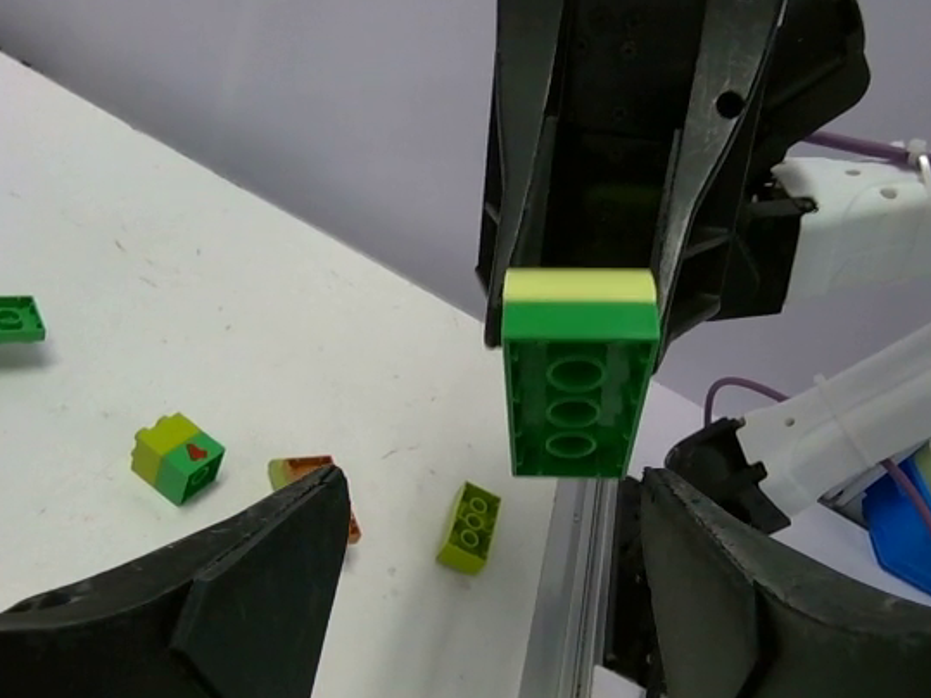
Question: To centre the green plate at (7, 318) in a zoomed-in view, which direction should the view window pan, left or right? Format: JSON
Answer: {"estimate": "left"}

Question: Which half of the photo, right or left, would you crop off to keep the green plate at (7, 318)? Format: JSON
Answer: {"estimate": "right"}

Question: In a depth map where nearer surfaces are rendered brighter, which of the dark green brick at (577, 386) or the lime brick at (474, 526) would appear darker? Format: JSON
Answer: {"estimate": "the lime brick"}

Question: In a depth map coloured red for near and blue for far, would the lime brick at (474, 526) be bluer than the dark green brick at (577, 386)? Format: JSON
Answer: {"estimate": "yes"}

